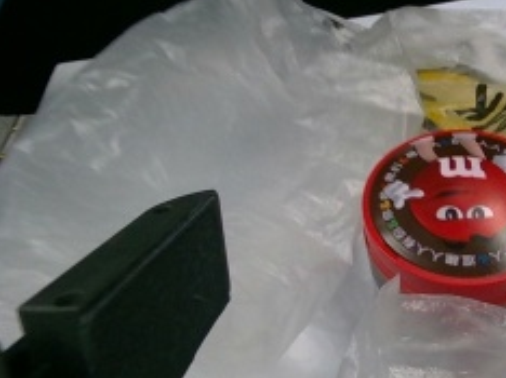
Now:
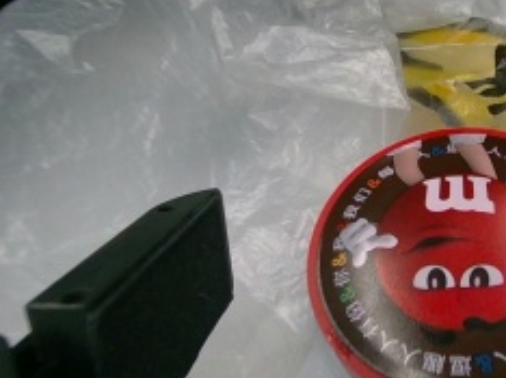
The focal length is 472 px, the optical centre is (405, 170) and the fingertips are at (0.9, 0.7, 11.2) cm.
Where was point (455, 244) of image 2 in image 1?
[461, 194]
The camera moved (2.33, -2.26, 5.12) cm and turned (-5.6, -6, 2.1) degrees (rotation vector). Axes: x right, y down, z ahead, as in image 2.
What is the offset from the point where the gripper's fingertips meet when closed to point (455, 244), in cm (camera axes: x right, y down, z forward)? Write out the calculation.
Match in image 1: (461, 194)
Lens distortion: small
Corrected for the turn = (461, 194) rotated by (5.6, 6, -2.1) degrees = (512, 145)
Shift in y = 145 - 244 = -99 px
Pixels from centre = 145 - 170 = -25 px
Depth = (focal length · move down - pixels from centre · move ahead) / shift = (472 · (-2.26) - (-25) · 5.12) / (-99) = (-1066.72 - (-128)) / (-99) = -938.72 / (-99) = 9.5 cm
Right of the camera = (x - centre x) · depth / focal length = (455 - 405) · 9.5 / 472 = 1.0 cm
Down from the camera = (y - centre y) · depth / focal length = (244 - 170) · 9.5 / 472 = 1.5 cm
From the fingertips = (right, down, depth) - fingertips = (1.0, 1.5, 9.5) - (0.9, 0.7, 11.2) = (0.1, 0.8, -1.7) cm
If I closed now, would that point be between the fingertips? yes
